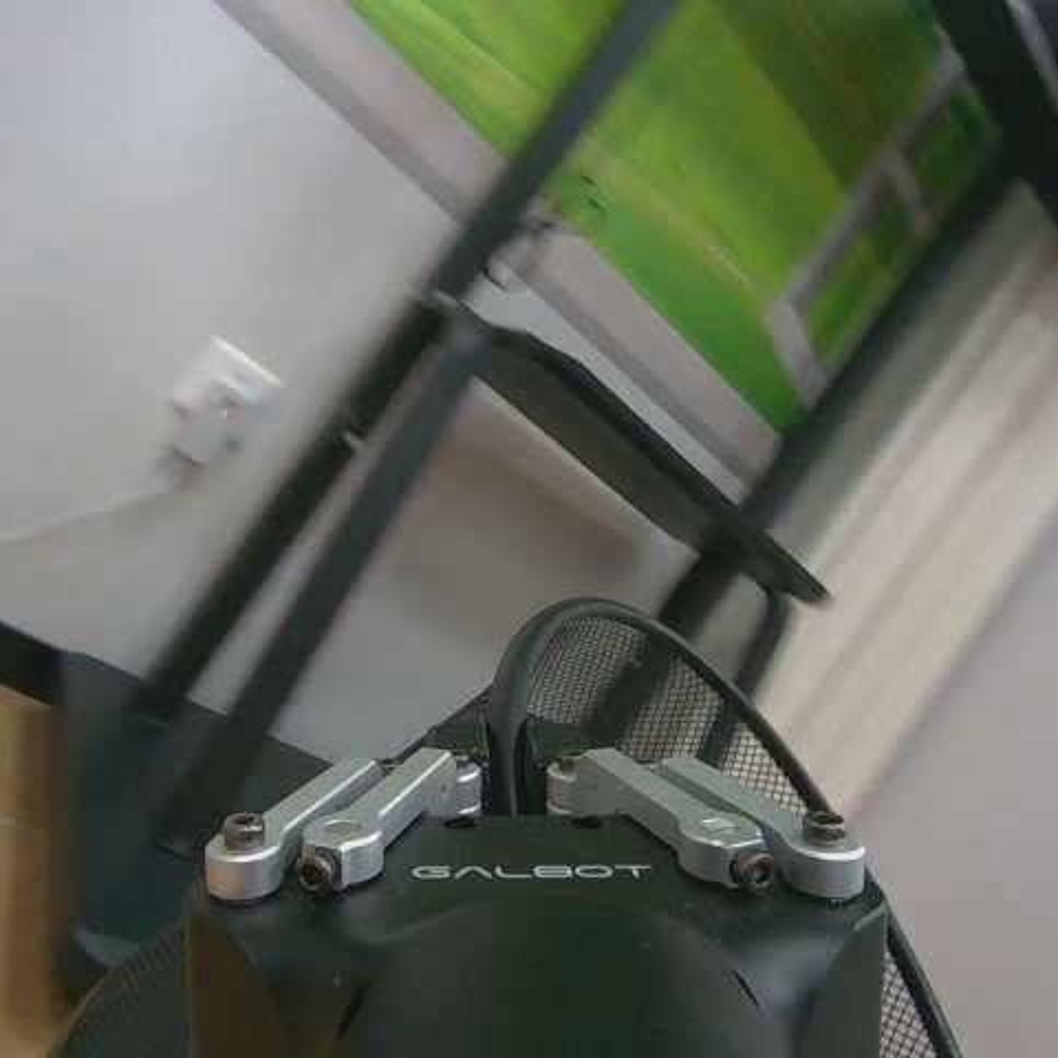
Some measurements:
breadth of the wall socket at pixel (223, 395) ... 0.088 m
